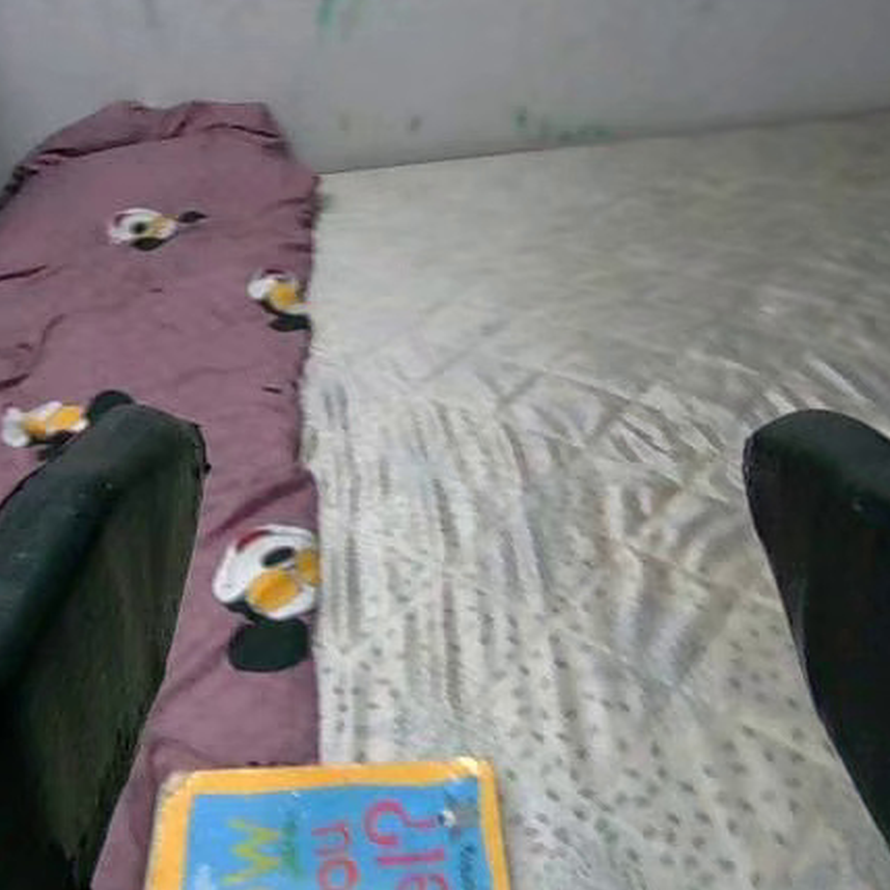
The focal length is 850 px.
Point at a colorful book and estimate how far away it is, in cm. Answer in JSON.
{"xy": [330, 835], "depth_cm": 43.9}
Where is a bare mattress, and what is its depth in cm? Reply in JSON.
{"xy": [681, 376], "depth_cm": 79.8}
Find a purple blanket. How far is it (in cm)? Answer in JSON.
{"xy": [61, 357], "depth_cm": 89.0}
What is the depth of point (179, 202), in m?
1.19
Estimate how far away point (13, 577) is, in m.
0.06
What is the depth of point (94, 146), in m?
1.28
